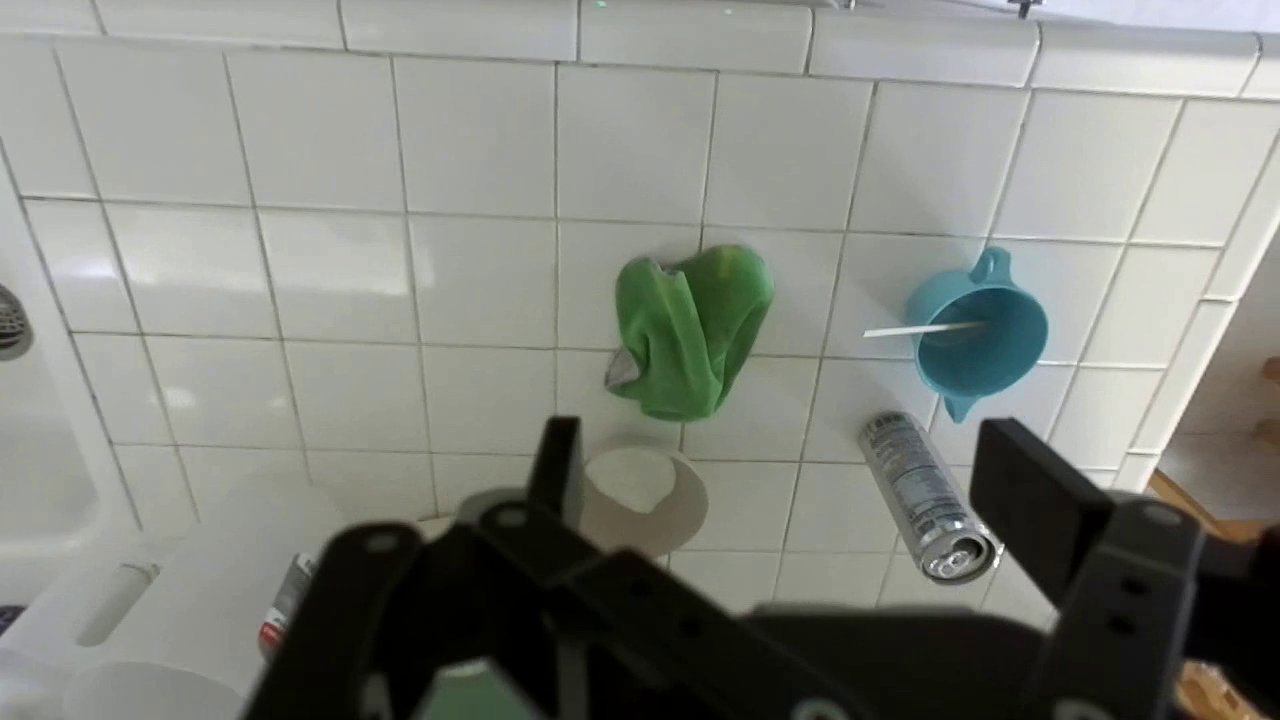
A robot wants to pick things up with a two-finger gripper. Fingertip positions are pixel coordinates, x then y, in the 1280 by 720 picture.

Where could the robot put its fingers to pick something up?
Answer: [[893, 548], [980, 510]]

